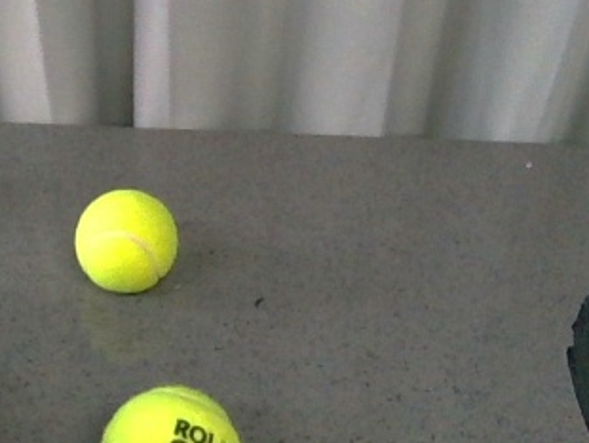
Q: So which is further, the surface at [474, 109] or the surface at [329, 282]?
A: The surface at [474, 109].
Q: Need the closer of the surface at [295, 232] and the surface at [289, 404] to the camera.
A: The surface at [289, 404].
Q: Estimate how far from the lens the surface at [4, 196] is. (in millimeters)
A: 580 mm.
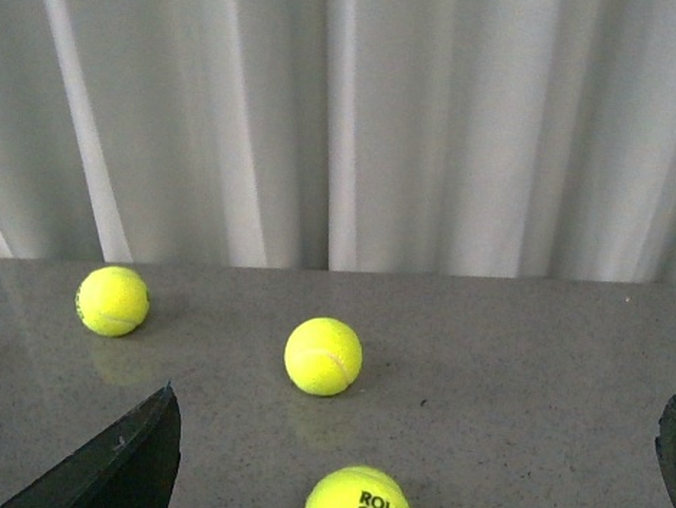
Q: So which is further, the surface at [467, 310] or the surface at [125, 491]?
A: The surface at [467, 310].
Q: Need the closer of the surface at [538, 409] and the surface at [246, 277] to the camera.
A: The surface at [538, 409].
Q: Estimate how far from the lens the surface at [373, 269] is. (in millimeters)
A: 716 mm.
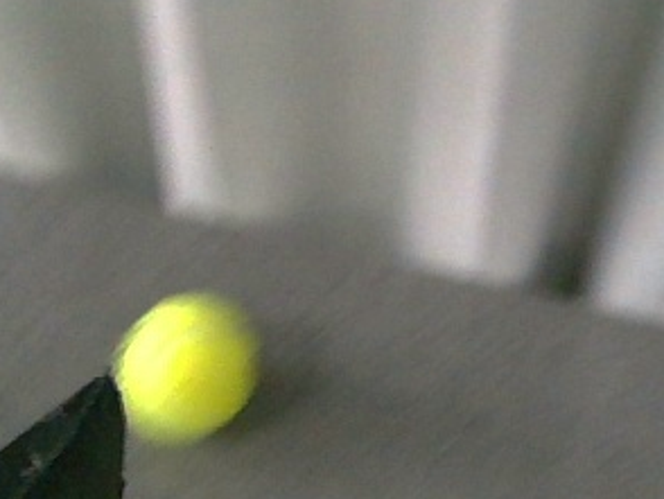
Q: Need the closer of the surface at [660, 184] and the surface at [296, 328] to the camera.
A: The surface at [660, 184].
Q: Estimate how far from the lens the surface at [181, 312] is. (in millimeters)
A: 463 mm.
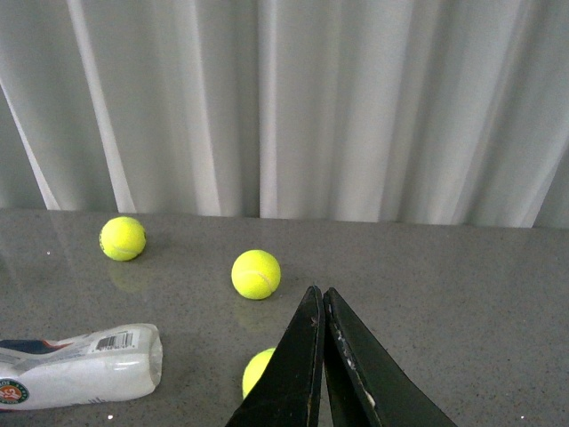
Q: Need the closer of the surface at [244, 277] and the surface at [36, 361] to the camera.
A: The surface at [36, 361].
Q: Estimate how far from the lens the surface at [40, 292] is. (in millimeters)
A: 503 mm.
